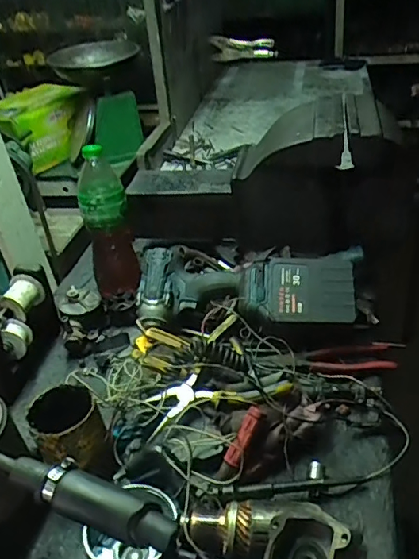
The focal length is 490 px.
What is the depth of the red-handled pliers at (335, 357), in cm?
71.6
